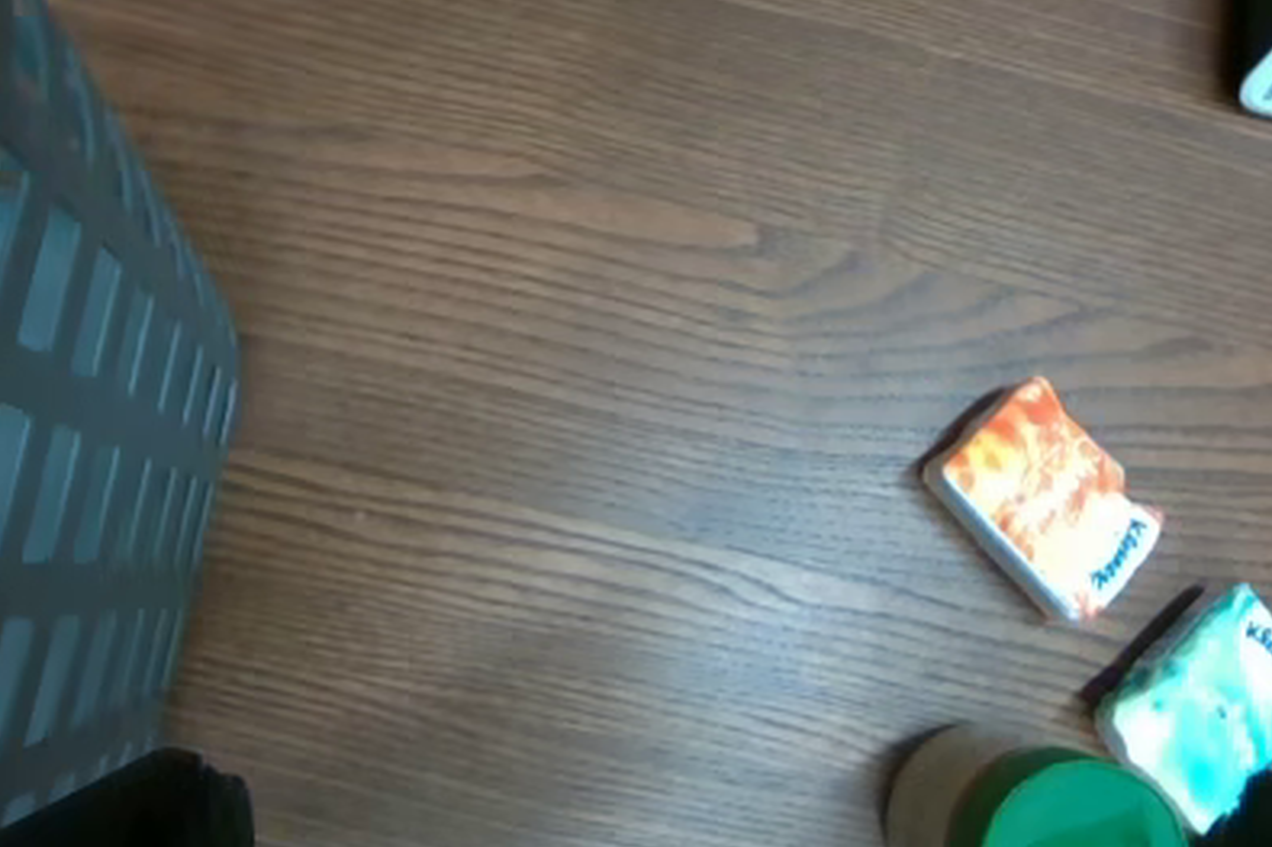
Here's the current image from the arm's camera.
[request] Tell me how long the packet @ (1028, 484) is, end to end. Use centimeters. A rough figure will do.
[reply] 8
[request] Not the length, the width: how wide is the packet @ (1028, 484)? Use centimeters. A rough figure will do.
[reply] 5
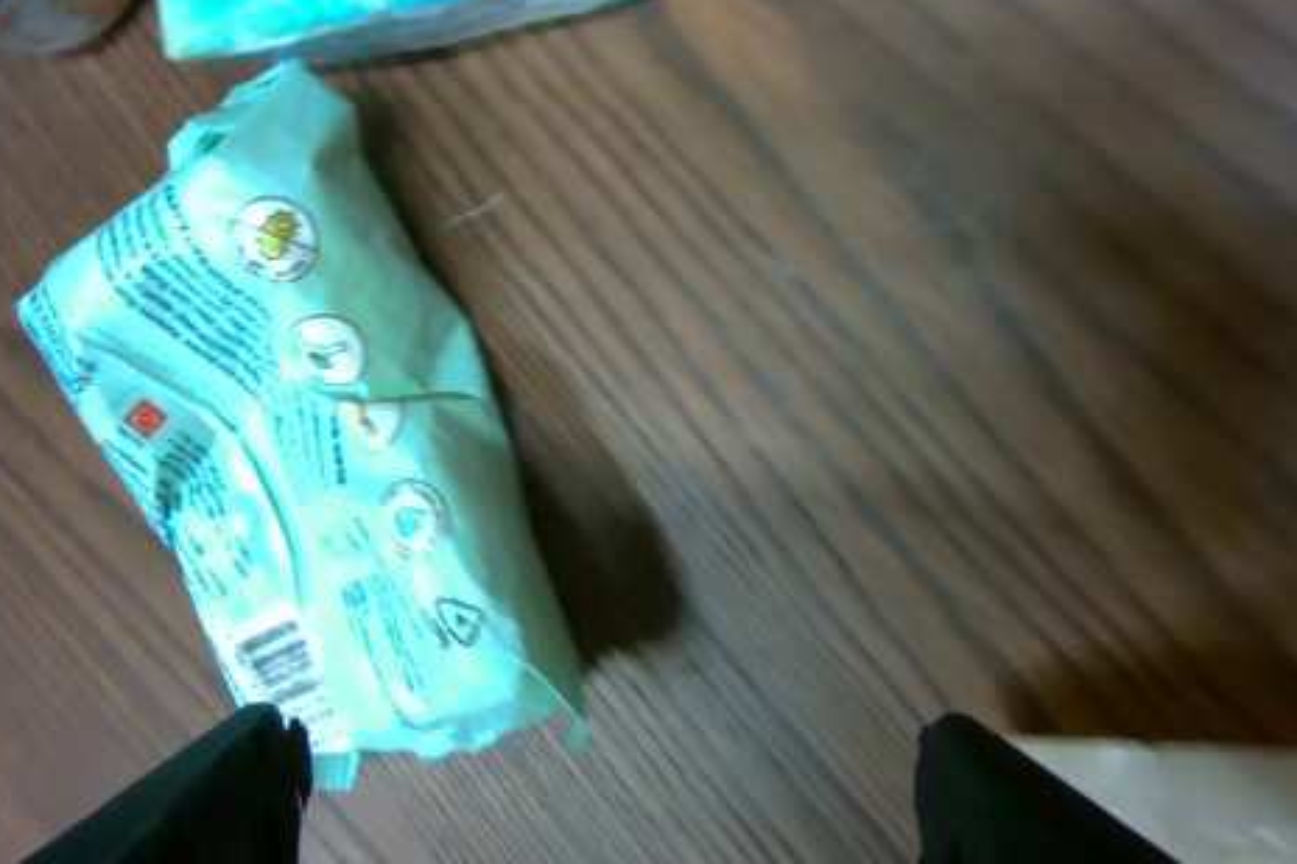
[request] Tell me how long the teal packet @ (250, 331) is, end to end. Use centimeters. A rough figure will do.
[reply] 10
[request] Not the length, the width: how wide is the teal packet @ (250, 331)? Use centimeters. A rough figure will do.
[reply] 7
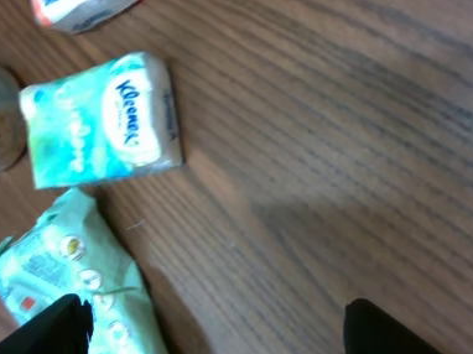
[request] Not the length, the width: how wide is the small Kleenex pack @ (100, 114)? Use centimeters. A rough figure will do.
[reply] 5
